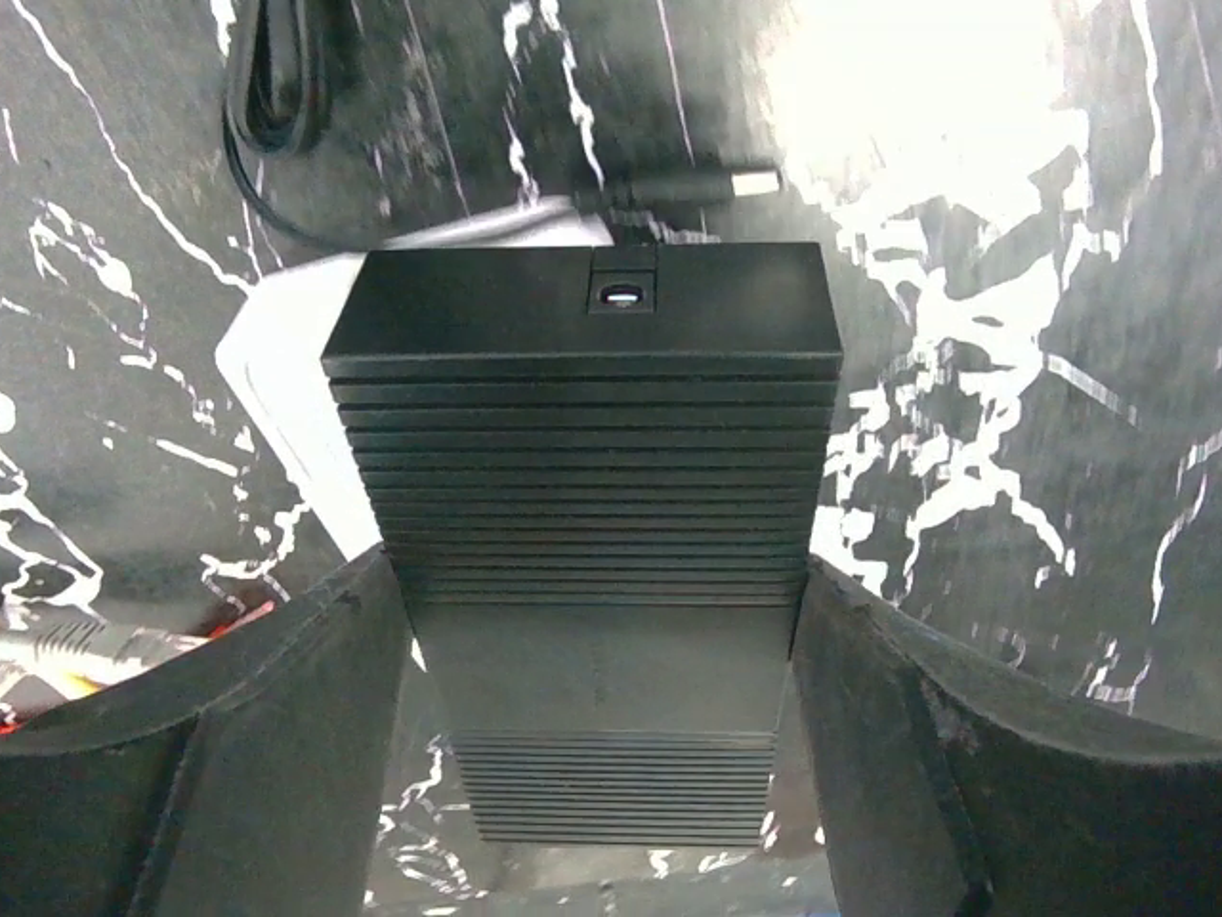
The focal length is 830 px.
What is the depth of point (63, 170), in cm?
14.0
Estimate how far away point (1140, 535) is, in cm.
21.0
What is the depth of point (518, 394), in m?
0.102
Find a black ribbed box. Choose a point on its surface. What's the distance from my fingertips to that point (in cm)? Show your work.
Where the fingertips would meet: pixel (600, 565), depth: about 14.9 cm
Black ribbed box: pixel (585, 390), depth: about 10.1 cm
Ahead = object depth - fingertip depth = 10.1 - 14.9 = -4.8 cm
Right of the fingertips: about -0.1 cm
Down from the fingertips: about -2.7 cm
Distance = sqrt(ahead^2 + right^2 + down^2) = sqrt((-4.8)^2 + (-0.1)^2 + (-2.7)^2) = 5.5 cm
